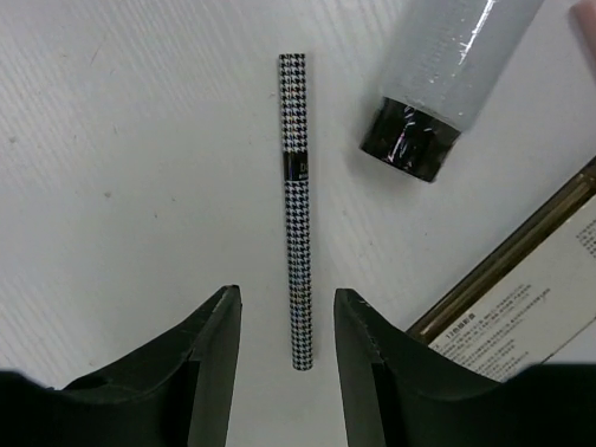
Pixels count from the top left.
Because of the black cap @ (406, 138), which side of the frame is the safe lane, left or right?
left
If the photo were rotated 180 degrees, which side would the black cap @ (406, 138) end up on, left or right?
left
